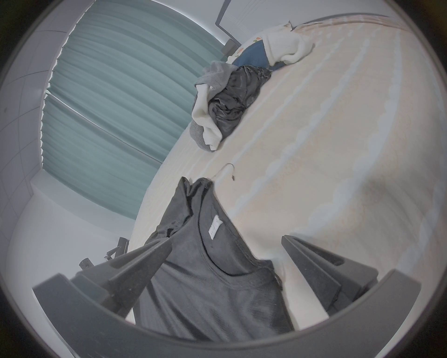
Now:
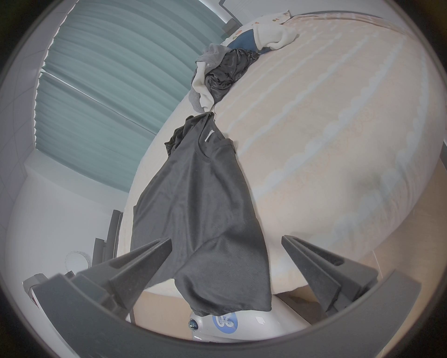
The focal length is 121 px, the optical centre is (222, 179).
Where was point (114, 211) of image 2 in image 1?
[121, 239]
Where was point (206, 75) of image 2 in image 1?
[209, 101]
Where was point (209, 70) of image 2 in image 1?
[213, 94]
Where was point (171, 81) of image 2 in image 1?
[174, 107]
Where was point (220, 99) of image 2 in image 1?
[231, 132]
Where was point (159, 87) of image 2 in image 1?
[162, 114]
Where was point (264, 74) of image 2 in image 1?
[290, 97]
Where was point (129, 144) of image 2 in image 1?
[134, 172]
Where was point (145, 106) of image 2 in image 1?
[149, 134]
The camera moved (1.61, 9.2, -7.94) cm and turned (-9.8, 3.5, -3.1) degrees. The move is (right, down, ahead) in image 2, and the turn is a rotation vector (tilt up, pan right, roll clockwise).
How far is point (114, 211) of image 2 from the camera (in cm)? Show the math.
Same point in image 1: (121, 239)
Lens distortion: too large to triangulate
Depth by eye ≈ 188.1 cm
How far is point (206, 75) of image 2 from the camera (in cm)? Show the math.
Same point in image 1: (209, 101)
Lens distortion: too large to triangulate
Depth by eye ≈ 28.9 cm
